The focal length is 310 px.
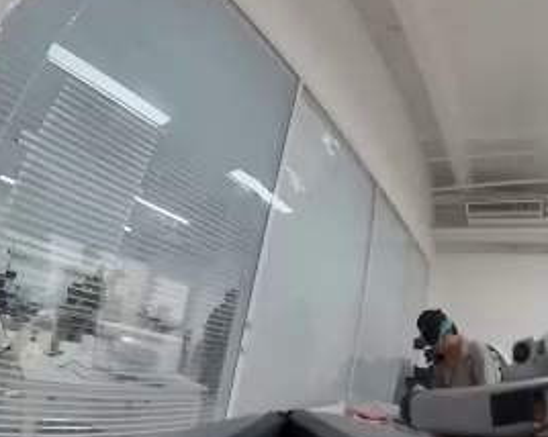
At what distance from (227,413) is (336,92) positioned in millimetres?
1715

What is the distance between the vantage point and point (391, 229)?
7.903ft

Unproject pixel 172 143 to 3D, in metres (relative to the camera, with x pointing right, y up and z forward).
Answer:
(-0.307, 0.233, 0.922)

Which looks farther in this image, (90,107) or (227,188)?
(227,188)

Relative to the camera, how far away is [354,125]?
1.914 metres

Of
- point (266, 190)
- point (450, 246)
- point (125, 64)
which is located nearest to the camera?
point (125, 64)

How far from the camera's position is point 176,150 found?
3.050 ft

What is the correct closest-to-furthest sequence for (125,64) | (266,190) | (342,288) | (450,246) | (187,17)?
1. (125,64)
2. (187,17)
3. (266,190)
4. (342,288)
5. (450,246)

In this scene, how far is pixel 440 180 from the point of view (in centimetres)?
361.4

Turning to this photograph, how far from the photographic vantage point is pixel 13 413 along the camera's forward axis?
48.5 cm

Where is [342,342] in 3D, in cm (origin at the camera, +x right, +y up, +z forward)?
(39.8, -70.6, 165.0)

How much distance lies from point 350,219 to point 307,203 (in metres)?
0.474

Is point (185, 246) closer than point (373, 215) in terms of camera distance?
Yes

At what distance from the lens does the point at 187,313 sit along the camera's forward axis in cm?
91.0

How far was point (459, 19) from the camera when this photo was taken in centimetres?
187.5

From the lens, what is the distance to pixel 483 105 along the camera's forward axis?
244.5 cm

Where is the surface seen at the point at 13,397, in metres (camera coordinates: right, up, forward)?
(-0.597, -0.383, 0.497)

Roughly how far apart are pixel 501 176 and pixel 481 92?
126.0cm

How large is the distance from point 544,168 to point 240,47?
11.197 ft

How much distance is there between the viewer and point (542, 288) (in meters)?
2.903

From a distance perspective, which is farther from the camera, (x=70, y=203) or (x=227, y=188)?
(x=227, y=188)

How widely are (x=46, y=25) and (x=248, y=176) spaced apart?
0.790 metres

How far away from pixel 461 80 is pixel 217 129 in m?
2.330
